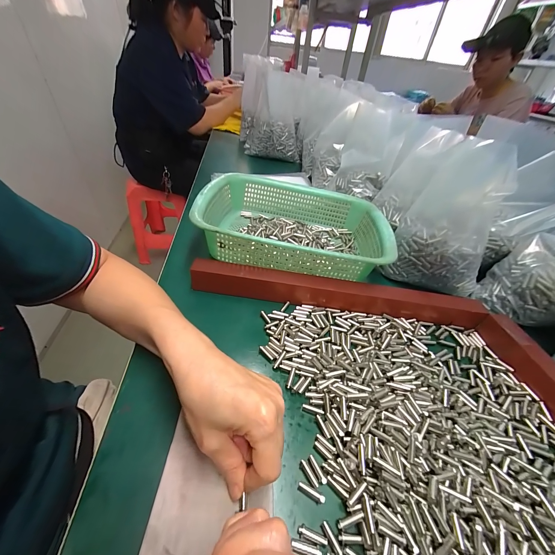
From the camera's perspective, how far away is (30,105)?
1111mm

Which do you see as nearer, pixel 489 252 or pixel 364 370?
pixel 364 370

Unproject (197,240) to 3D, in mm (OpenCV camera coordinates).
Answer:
(-129, -59, 405)

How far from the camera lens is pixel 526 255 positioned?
1.162ft

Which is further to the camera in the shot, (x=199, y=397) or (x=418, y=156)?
(x=418, y=156)

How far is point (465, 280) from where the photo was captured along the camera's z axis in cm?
37.8

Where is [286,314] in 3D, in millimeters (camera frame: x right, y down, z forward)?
(12, 49, 333)

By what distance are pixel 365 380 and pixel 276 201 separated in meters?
0.37

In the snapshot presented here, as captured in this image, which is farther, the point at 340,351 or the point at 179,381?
the point at 340,351

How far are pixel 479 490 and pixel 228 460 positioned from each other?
20.2cm

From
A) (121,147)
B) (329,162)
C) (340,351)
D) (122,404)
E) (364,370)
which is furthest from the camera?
(121,147)

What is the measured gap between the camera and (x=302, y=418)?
0.797ft

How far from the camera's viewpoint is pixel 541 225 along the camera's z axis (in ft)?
1.15

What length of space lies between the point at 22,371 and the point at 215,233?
0.24 m

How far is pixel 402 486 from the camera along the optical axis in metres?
0.20

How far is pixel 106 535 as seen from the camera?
168mm

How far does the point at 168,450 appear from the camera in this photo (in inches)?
8.19

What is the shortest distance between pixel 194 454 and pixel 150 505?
0.04m

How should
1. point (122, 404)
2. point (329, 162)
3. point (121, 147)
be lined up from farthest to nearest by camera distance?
point (121, 147) > point (329, 162) > point (122, 404)

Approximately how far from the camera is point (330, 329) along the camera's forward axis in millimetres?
323

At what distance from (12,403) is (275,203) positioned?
44.6 centimetres

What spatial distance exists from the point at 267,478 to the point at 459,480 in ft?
0.53

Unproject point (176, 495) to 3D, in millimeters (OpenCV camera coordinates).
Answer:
(-75, 162, 187)
